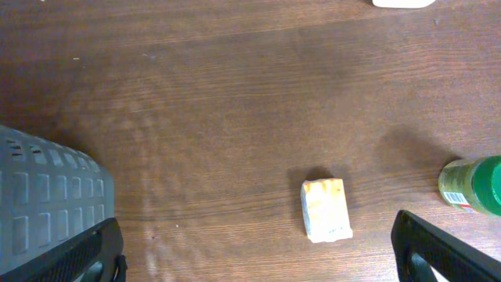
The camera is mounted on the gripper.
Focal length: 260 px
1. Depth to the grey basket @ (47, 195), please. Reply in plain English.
Roughly 0.227m.
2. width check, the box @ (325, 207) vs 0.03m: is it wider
Yep
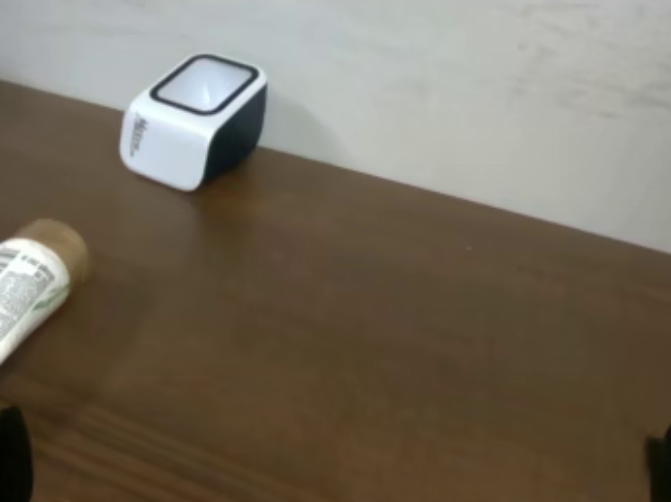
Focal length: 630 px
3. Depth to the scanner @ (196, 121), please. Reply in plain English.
Roughly 0.530m.
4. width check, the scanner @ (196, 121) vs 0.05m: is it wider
Yep
